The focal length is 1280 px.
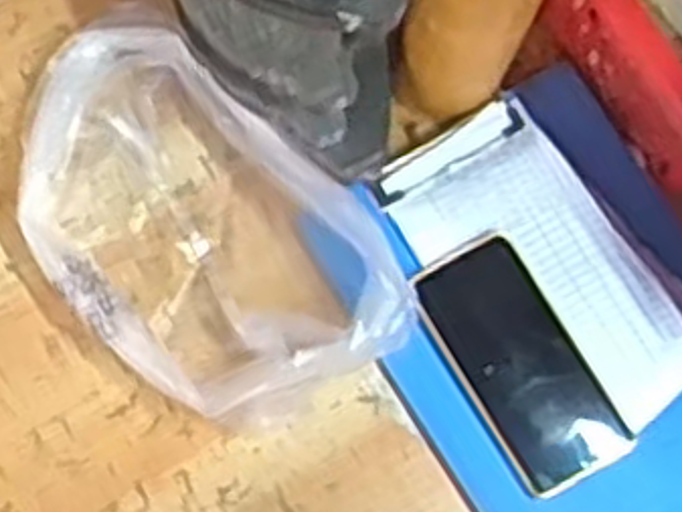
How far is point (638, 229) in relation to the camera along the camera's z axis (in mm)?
885

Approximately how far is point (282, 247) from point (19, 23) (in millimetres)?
255

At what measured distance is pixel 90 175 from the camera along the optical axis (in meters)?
0.88

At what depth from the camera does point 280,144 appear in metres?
0.84

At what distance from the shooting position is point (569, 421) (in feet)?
2.76

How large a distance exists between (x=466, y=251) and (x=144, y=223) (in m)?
0.22

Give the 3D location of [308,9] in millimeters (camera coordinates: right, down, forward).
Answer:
(-20, -146, 765)

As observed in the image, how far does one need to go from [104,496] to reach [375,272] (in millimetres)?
227

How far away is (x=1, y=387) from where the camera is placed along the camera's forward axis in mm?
834

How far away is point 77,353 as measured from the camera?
84.6 cm

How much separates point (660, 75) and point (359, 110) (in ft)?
0.59

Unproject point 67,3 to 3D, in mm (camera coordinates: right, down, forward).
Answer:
(-200, -185, 932)

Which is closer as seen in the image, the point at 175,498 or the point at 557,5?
the point at 175,498

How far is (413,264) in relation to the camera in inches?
34.03

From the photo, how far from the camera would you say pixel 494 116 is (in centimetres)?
90.8

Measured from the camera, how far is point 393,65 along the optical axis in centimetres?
90.0

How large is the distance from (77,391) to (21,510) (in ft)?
0.28

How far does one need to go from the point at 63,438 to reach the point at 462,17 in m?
0.37

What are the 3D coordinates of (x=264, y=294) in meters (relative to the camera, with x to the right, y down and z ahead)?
(-0.053, 0.026, 0.880)
